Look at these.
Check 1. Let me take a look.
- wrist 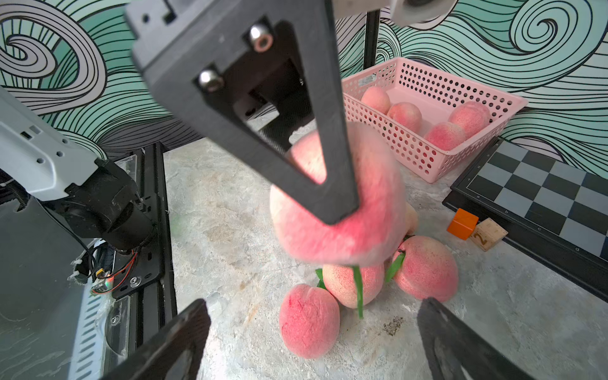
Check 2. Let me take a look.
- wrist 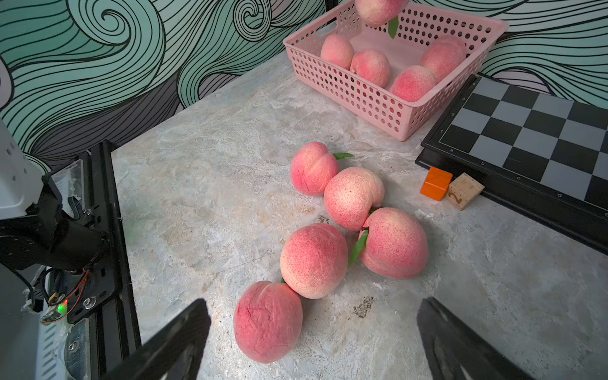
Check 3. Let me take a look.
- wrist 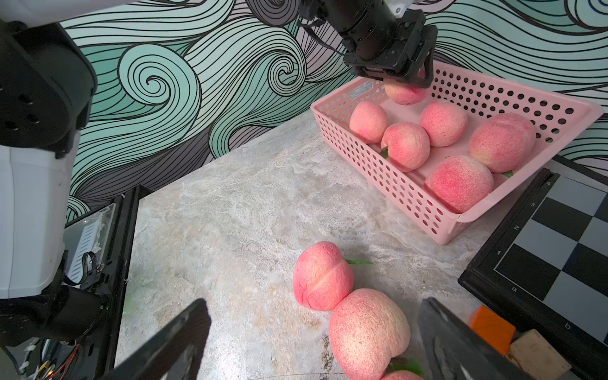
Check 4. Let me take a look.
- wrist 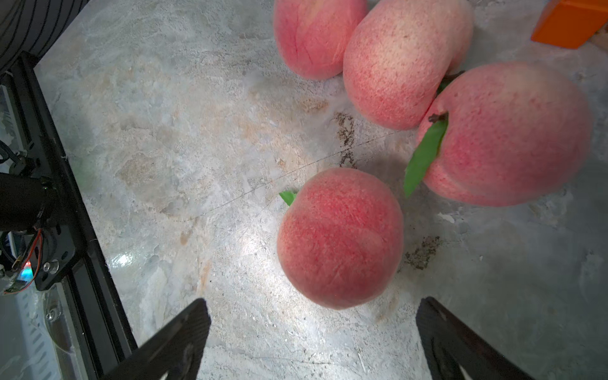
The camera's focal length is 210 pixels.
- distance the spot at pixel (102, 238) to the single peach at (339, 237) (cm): 29.0
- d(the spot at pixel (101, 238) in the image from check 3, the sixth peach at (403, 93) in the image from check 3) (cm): 67.0
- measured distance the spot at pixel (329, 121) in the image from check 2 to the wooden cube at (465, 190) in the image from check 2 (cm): 25.8
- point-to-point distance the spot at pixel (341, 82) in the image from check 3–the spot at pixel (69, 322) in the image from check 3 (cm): 74.1
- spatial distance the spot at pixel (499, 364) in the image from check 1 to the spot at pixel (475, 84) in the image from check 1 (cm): 59.0
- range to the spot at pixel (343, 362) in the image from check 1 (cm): 25.8
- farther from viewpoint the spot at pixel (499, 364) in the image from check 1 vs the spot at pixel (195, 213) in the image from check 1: spot at pixel (195, 213) in the image from check 1
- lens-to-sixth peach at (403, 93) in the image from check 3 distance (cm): 33.0
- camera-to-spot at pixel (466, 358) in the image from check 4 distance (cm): 6.9
